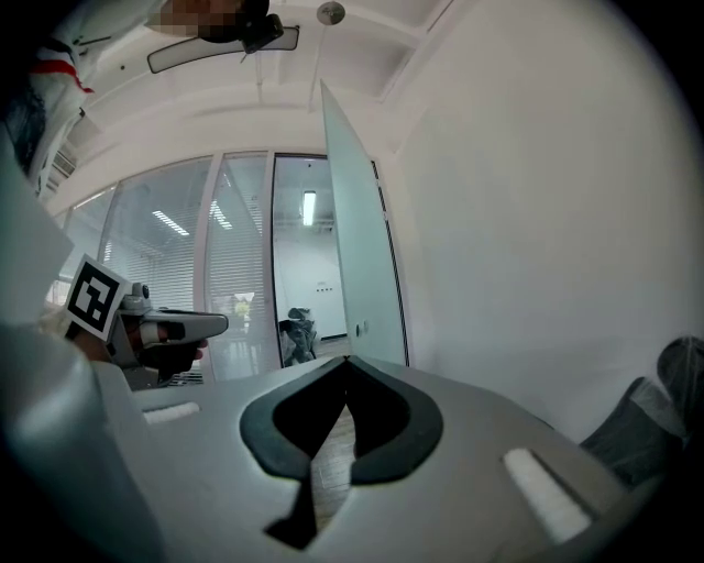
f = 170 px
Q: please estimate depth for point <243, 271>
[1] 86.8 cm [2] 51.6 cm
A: 1
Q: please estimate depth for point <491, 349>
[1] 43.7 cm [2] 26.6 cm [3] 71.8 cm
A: 3
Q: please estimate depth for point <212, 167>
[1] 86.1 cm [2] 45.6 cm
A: 1
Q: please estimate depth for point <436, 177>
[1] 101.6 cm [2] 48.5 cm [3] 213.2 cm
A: 1
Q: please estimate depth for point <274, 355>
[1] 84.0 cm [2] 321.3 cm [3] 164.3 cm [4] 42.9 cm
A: 1
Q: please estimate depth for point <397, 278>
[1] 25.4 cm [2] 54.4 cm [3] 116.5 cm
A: 3
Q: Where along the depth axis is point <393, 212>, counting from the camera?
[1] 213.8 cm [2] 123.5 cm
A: 2
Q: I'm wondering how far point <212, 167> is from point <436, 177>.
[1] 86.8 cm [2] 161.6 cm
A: 2
